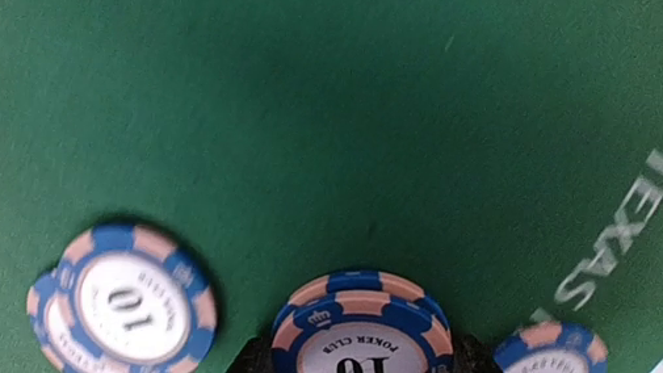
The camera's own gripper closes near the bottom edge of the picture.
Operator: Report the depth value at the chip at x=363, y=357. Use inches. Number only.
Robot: 3.3
